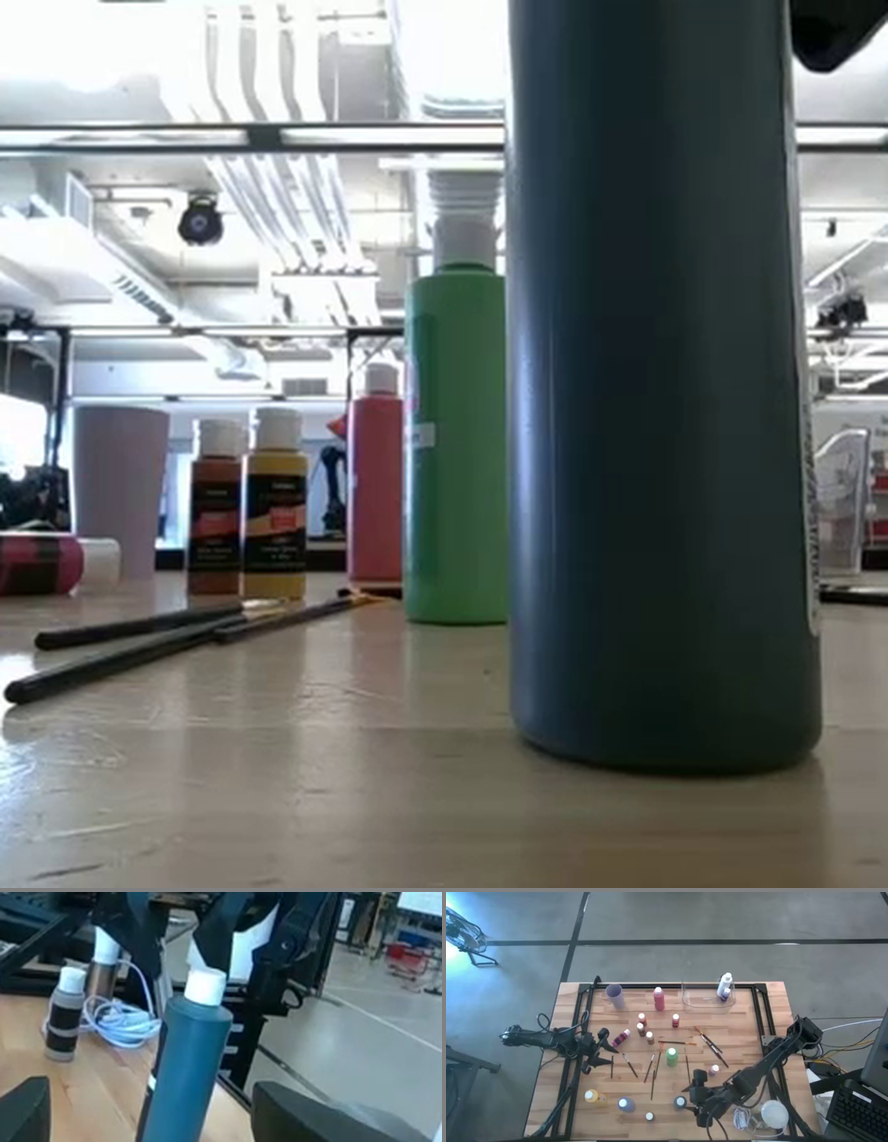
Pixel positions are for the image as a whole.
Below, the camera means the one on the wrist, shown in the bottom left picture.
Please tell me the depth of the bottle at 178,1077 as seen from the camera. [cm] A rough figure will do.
That's 39 cm.

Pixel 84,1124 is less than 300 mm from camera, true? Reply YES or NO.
NO

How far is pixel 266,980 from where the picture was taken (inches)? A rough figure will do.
Maybe 37 in.

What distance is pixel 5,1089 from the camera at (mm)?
473 mm.

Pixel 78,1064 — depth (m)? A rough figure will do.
Around 0.55 m.

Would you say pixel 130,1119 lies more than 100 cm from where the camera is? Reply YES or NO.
NO

